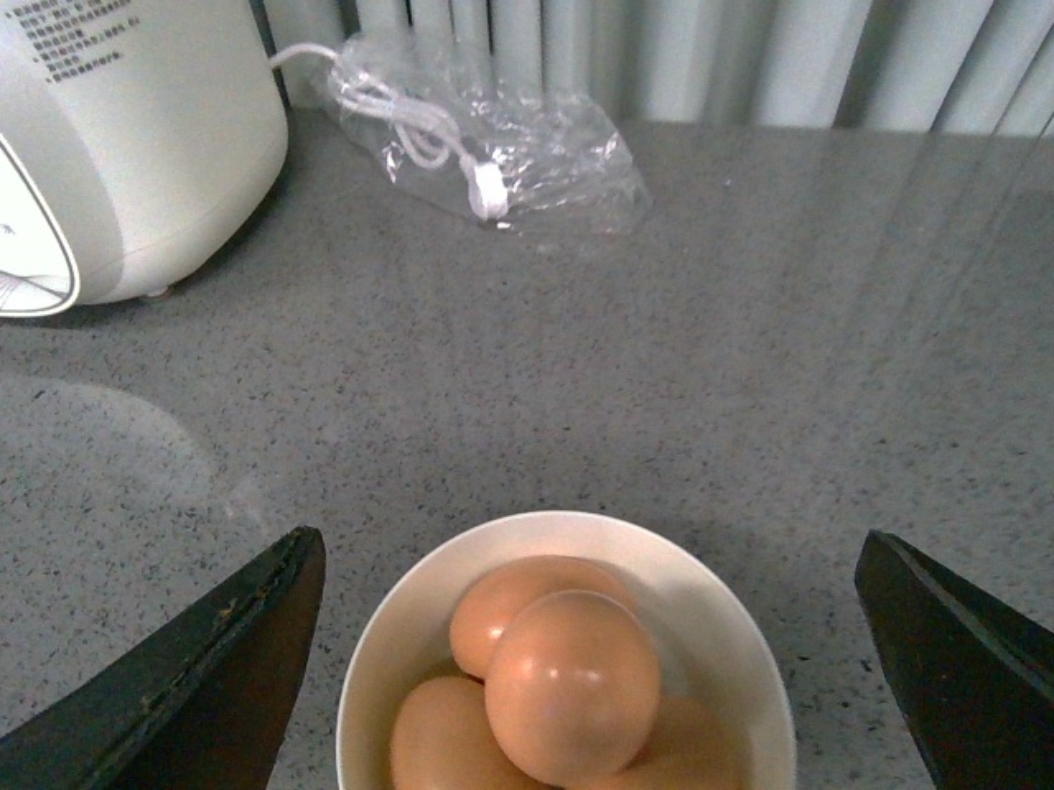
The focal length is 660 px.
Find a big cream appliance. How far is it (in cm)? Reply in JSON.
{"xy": [144, 116], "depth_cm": 28.3}
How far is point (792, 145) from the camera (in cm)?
46.1
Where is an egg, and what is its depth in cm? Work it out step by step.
Pixel: (572, 675)
Endpoints: (485, 709), (657, 663)
Span in the image = sqrt((657 - 485)^2 + (709 - 663)^2) = 178 px
Actual span: about 4.2 cm
Depth = focal length * actual span / span in the image = 660 * 4.2 / 178 = 15.6 cm
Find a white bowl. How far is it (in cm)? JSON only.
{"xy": [715, 654], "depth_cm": 19.1}
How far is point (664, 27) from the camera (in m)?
0.457
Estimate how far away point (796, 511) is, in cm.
26.2
